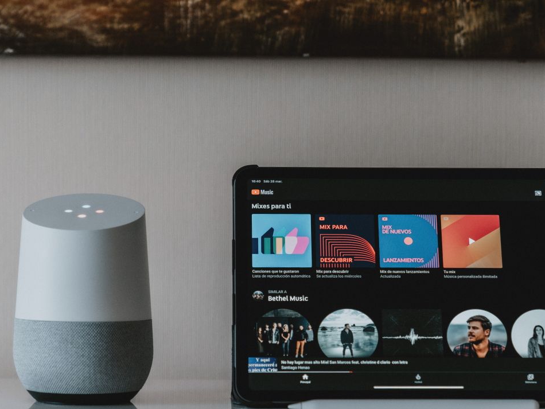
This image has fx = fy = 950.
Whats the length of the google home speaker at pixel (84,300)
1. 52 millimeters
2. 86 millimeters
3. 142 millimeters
3
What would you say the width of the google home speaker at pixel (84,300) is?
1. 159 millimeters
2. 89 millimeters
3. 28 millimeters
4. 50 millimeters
2
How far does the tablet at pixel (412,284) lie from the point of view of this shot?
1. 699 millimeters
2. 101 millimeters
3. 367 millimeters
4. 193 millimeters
1
